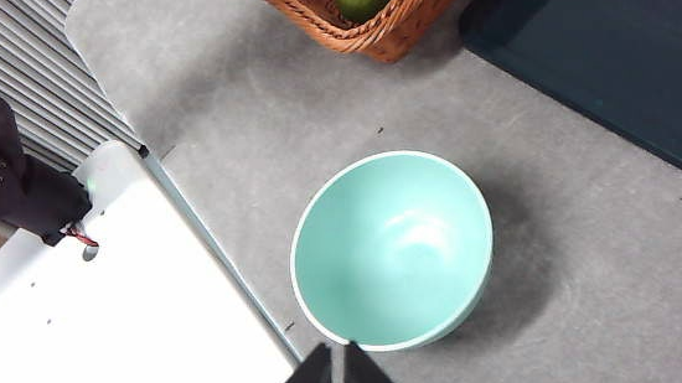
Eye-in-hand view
Q1. In gripper terms, how much left/right and up/down until the tool tip points at the basket located at (399, 24), in cm?
A1. right: 4.3 and up: 6.3

Q2. Does the bowl located at (389, 248) sit on the left-hand side of the gripper in this picture?
A2. no

Q3. How far in the gripper's pointing direction does the basket located at (399, 24) lie beyond the fingertips, in cm? Digits only.
A3. 29.6

